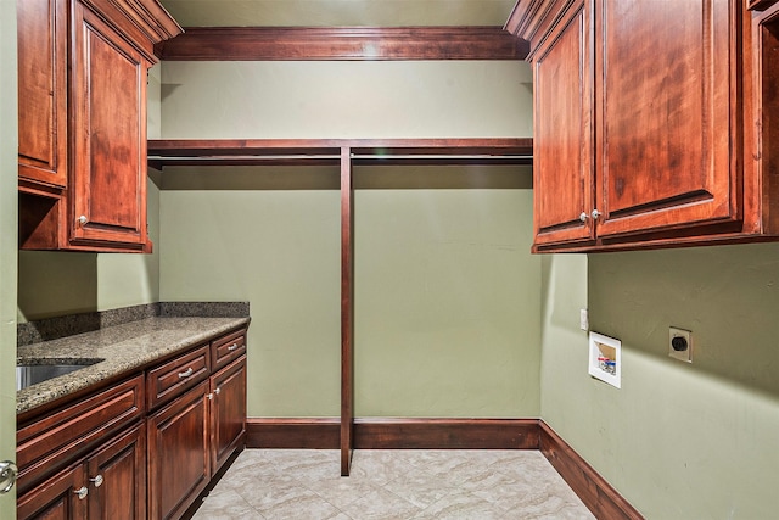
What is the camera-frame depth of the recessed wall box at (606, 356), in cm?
217.2
